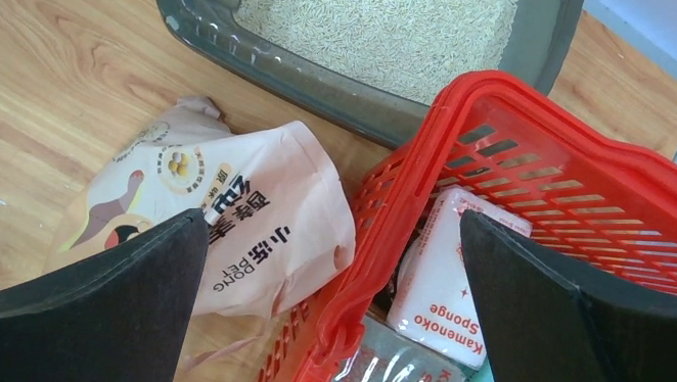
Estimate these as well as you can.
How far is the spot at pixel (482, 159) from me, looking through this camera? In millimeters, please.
287 mm.
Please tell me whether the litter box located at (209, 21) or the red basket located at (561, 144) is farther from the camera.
The litter box.
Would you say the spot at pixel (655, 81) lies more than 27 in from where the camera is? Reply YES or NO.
NO.
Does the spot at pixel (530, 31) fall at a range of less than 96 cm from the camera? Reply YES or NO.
YES.
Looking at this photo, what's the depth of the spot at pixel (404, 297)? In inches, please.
12.2 in.
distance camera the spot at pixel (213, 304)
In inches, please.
12.5 in.
